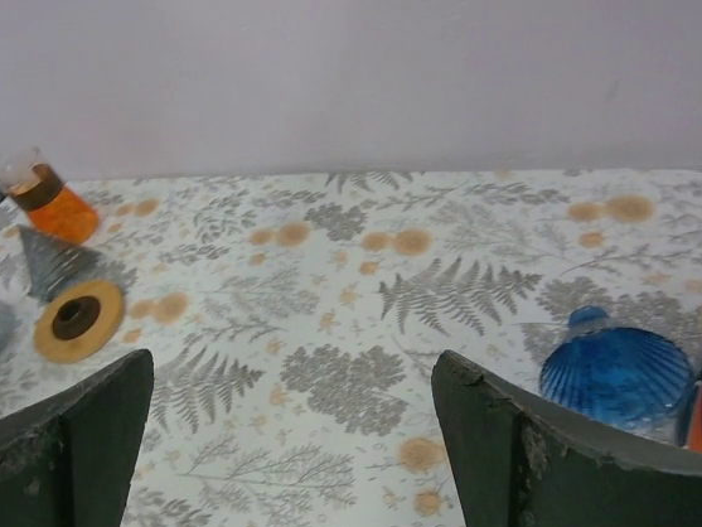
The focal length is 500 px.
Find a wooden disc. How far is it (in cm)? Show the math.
Position in the image: (63, 352)
Opposite edges: (44, 356), (115, 286)
Size in the image = sqrt((115 - 44)^2 + (356 - 286)^2) = 100 px
Actual size ≈ 11.8 cm
Depth = focal length * actual size / size in the image = 500 * 11.8 / 100 = 59.0 cm
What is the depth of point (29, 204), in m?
0.668
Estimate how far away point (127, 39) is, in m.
0.600
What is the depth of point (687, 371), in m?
0.332
